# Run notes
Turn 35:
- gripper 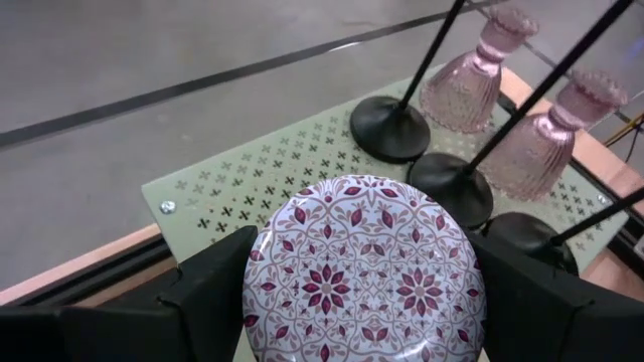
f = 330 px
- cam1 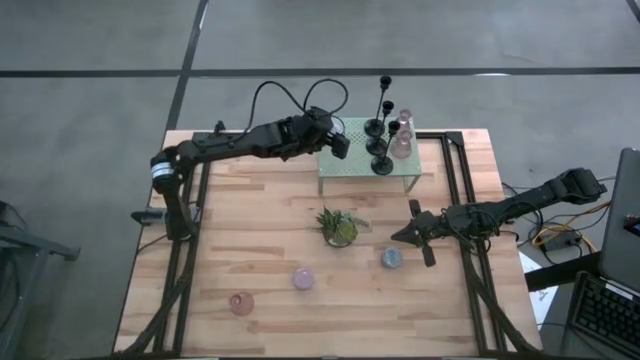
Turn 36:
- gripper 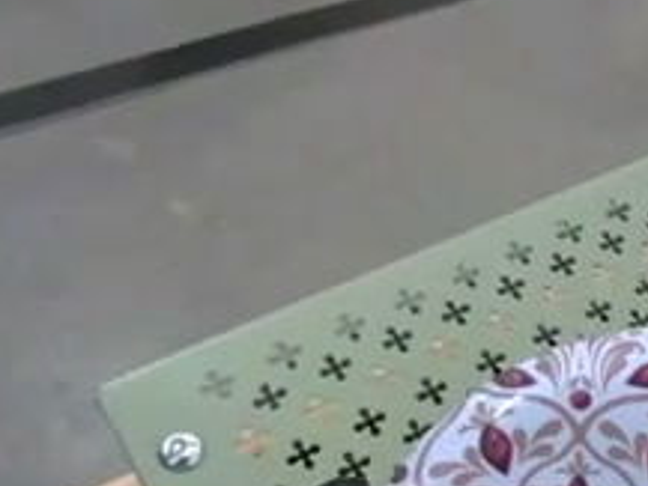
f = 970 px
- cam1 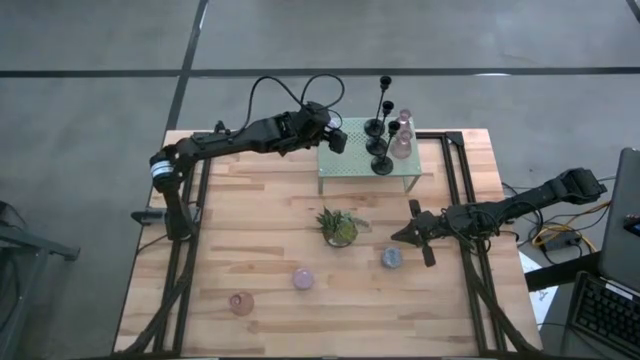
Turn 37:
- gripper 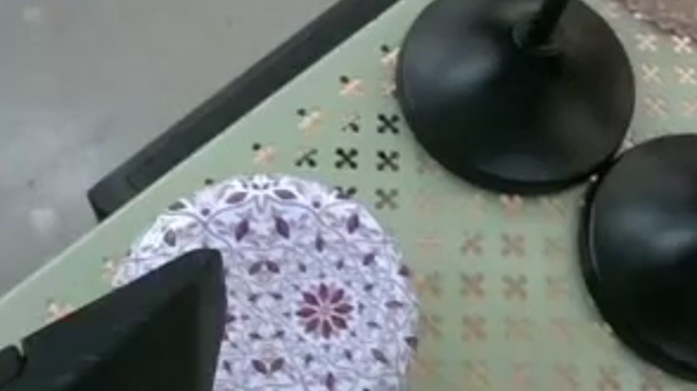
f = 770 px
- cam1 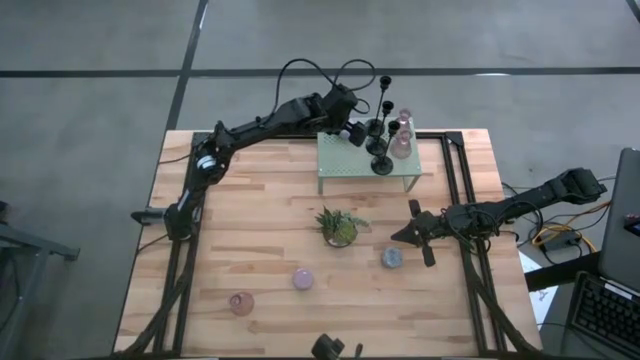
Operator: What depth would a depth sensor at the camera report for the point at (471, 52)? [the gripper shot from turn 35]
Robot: 27.2 cm
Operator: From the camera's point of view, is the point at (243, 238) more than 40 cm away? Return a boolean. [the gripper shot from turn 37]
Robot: False
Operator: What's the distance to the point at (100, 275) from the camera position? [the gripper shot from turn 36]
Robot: 139.6 cm
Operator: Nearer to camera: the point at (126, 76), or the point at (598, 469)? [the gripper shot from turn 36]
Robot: The point at (598, 469)
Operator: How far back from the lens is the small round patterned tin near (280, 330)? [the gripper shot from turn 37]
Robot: 15.5 cm
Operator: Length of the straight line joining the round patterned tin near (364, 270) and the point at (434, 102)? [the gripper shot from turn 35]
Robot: 25.2 cm
